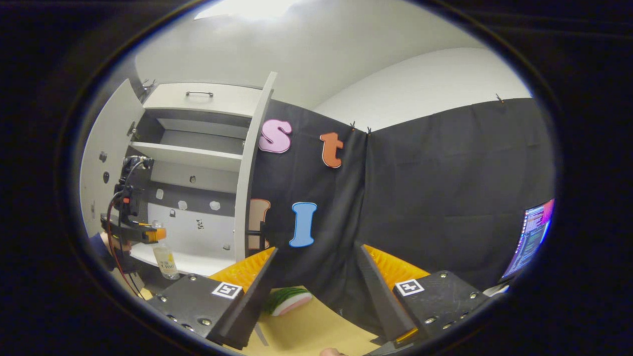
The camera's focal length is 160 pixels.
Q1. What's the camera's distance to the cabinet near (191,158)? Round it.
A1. About 46 cm.

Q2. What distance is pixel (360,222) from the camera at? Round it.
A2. Its depth is about 93 cm.

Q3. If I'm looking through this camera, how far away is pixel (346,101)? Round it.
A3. 186 cm or so.

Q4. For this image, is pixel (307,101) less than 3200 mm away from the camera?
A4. Yes

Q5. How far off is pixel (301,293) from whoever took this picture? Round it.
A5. About 47 cm.

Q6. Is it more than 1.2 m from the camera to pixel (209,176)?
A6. No

